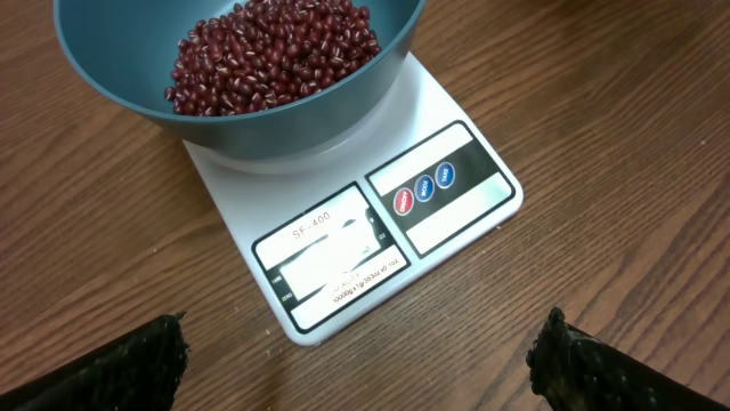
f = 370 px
Before I do anything, I need to know how wide the display located at (327, 256) is. Answer in centimetres.

6.7

What is the depth value of the scale located at (348, 215) (centimetres)?

20.5

How far would I have to move to get from the display located at (327, 256) to the bowl located at (120, 35) in a straight line (centimetres)?

15.5

